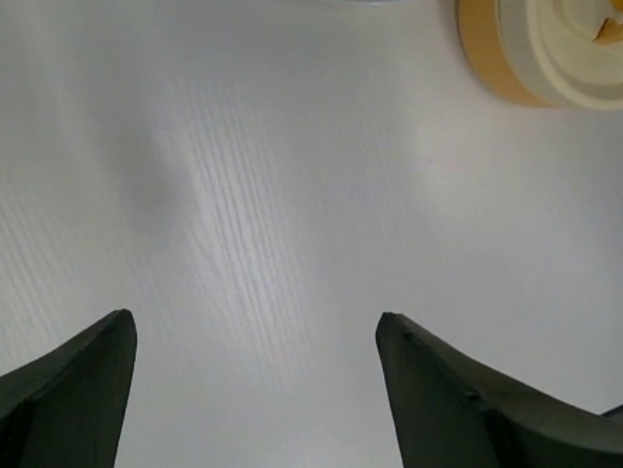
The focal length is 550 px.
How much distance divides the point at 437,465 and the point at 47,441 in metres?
0.070

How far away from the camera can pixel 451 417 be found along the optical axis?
9.7 centimetres

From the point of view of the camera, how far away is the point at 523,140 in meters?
0.359

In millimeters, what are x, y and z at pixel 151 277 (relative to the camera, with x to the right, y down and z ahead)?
(-87, 24, 294)

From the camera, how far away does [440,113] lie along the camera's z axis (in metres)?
0.335

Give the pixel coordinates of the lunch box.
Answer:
[592,13]

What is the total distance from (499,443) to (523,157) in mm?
313

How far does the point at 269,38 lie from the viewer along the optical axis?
29.2 centimetres

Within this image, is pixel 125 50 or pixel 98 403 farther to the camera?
pixel 125 50

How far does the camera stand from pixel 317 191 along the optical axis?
318 millimetres

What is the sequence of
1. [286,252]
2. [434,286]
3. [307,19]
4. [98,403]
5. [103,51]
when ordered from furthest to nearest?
[434,286] → [286,252] → [307,19] → [103,51] → [98,403]

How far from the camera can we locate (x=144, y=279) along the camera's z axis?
0.293 metres

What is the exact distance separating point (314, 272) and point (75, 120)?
0.155 m

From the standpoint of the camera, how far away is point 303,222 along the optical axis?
319mm

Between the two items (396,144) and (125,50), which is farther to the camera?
(396,144)

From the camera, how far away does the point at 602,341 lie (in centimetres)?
42.0

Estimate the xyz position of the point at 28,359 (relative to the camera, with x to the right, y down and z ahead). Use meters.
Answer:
(-0.151, 0.067, 0.279)

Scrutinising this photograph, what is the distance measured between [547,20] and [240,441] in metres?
0.287
